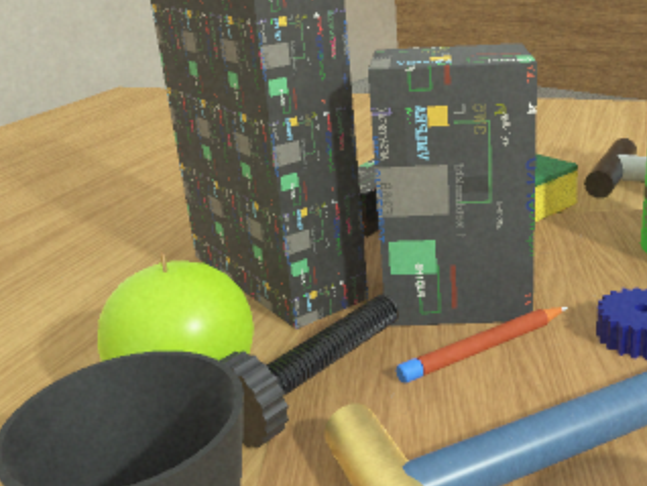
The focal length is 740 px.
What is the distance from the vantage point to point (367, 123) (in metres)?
0.960

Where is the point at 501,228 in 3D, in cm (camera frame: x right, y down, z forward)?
(11.0, -0.9, 44.4)

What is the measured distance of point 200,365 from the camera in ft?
1.037

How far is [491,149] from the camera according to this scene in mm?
425

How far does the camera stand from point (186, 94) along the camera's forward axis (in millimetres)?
530

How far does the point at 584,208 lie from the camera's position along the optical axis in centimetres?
63.2

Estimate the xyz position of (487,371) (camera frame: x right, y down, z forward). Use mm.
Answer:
(96, 75, 425)

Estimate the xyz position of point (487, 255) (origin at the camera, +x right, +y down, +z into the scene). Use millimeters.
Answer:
(103, 7, 453)

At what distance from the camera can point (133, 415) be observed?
1.076ft

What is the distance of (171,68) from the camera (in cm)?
53.7

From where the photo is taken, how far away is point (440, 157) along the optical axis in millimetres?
431

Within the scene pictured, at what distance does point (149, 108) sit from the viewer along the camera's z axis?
1.132 meters

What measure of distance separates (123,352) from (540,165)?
393 mm
